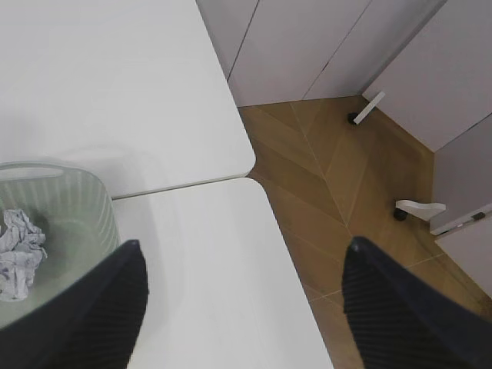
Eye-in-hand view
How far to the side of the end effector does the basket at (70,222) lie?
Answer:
0.190 m left
